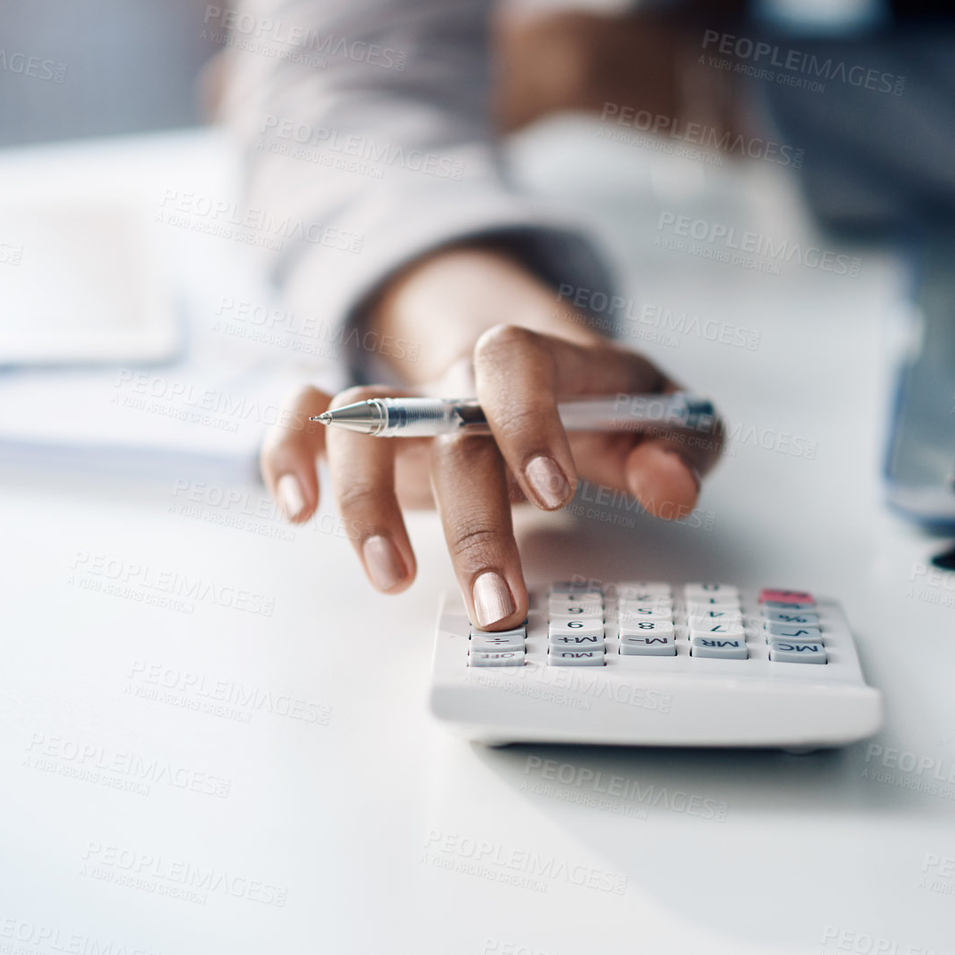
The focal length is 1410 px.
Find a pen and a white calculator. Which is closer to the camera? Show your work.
Pen: pixel (477, 422), depth: about 37.1 cm
White calculator: pixel (655, 668), depth: about 31.8 cm
Compare the depths: 31.8 < 37.1
Closer to the camera: white calculator
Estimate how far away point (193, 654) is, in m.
0.351
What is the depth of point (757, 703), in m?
0.310
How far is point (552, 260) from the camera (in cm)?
49.4
